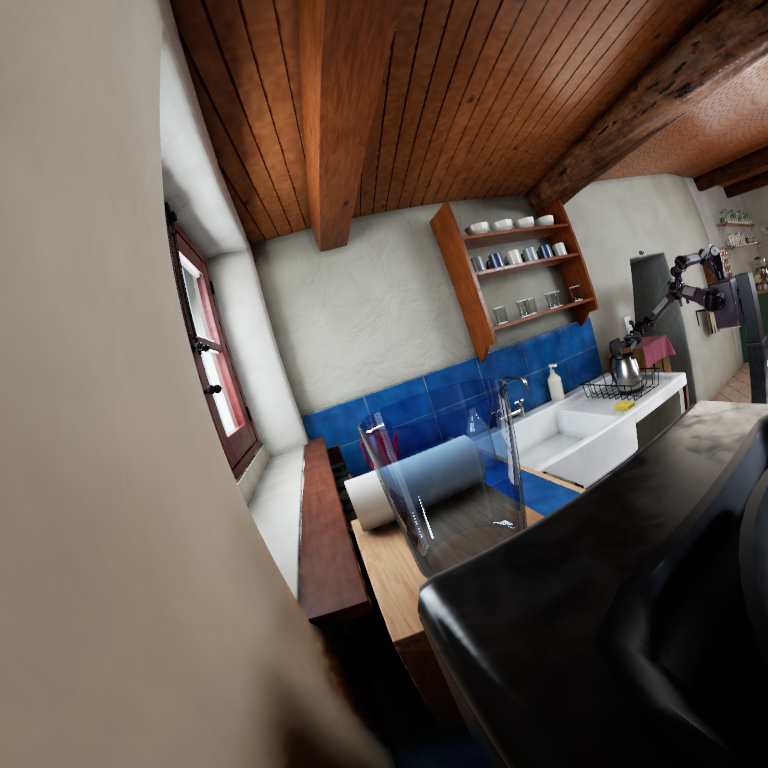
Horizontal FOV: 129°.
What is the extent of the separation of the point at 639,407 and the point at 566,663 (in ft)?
5.129

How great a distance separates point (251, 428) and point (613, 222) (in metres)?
2.884

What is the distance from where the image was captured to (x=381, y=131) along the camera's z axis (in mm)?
991

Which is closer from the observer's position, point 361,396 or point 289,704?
point 289,704

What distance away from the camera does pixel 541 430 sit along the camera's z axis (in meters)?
1.736

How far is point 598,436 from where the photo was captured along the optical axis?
1170 mm

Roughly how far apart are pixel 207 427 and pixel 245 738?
24.5 centimetres

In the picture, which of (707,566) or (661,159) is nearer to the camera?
(707,566)

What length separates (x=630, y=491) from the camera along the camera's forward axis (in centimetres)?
20.0

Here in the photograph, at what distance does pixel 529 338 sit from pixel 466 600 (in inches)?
73.73

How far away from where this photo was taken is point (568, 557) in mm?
169

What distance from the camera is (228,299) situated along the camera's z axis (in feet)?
4.323

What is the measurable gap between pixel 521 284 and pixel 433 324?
63.8cm

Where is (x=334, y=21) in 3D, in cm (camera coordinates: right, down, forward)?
(-8.8, -64.2, 35.1)

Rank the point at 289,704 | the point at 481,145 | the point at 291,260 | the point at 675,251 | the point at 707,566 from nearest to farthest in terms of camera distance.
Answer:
the point at 707,566 → the point at 289,704 → the point at 481,145 → the point at 291,260 → the point at 675,251

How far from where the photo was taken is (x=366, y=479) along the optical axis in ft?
1.704

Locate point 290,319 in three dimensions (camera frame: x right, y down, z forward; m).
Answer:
(-0.451, -0.311, 1.581)

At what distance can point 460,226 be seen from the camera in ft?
5.823

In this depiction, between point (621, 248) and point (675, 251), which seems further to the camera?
point (675, 251)

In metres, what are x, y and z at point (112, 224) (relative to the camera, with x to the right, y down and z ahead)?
(-0.180, -0.106, 0.157)

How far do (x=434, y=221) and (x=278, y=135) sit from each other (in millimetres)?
1024

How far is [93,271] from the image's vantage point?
0.132m

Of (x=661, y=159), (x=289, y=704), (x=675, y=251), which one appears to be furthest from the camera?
(x=675, y=251)
